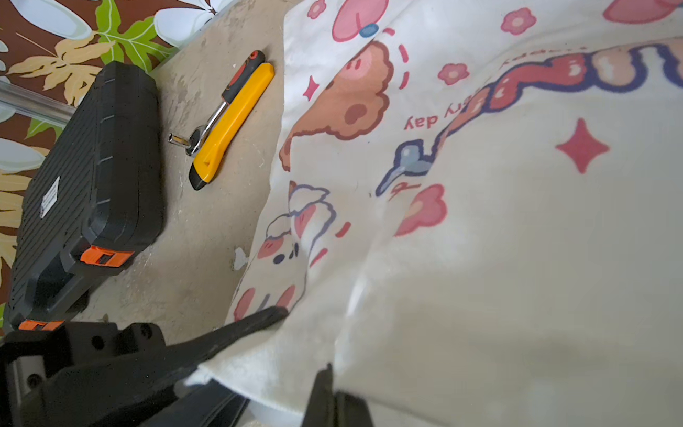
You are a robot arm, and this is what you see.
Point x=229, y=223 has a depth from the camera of 37 cm.
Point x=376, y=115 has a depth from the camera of 23 cm.
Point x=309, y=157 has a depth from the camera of 24 cm.
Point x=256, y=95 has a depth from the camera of 37 cm.
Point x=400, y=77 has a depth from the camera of 23 cm.
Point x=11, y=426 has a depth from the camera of 12 cm.
